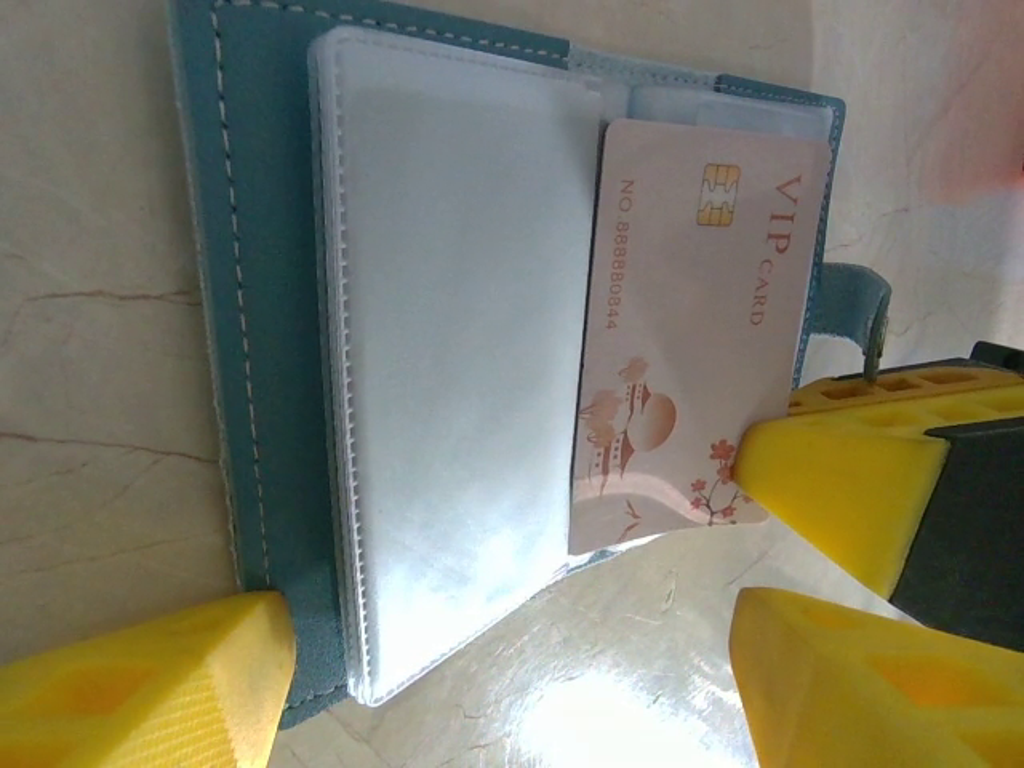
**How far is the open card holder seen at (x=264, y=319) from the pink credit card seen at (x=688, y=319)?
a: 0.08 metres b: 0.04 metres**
a: 0.08 metres

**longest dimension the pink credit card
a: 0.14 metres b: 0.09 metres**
b: 0.09 metres

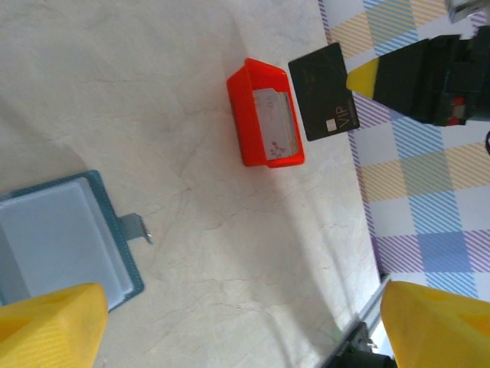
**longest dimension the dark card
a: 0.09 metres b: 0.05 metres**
a: 0.09 metres

